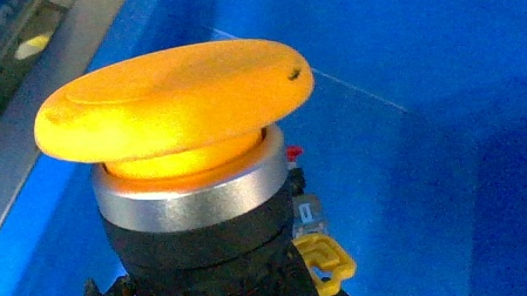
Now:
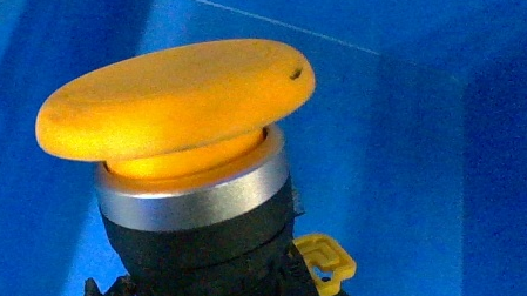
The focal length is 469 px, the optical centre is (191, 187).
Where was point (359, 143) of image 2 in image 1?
[382, 186]
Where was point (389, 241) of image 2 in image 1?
[402, 277]
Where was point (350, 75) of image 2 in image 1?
[378, 125]
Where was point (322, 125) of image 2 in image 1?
[349, 166]
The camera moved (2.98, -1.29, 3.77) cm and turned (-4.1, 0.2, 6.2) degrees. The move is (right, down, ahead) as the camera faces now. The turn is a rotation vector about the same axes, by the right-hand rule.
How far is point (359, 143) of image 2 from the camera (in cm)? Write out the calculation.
Same point in image 1: (382, 186)
Lens distortion: small
Without the rotation = (382, 186) rotated by (4.1, -0.2, -6.2) degrees = (378, 132)
Disparity in x = 378 - 359 = 19 px
Pixels from centre = 378 - 191 = 187 px
Depth = (focal length * move right - pixels from centre * move ahead) / disparity = (469 * 2.98 - 187 * 3.77) / 19 = (1397.62 - 704.99) / 19 = 692.63 / 19 = 36.5 cm
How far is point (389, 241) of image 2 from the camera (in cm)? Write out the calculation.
Same point in image 1: (402, 277)
Lens distortion: small
Without the rotation = (402, 277) rotated by (4.1, -0.2, -6.2) degrees = (405, 220)
Disparity in y = 220 - 241 = -21 px
Pixels from centre = 220 - 187 = 33 px
Depth = (focal length * move down - pixels from centre * move ahead) / disparity = (469 * (-1.29) - 33 * 3.77) / (-21) = (-605.01 - 124.41) / (-21) = -729.42 / (-21) = 34.7 cm
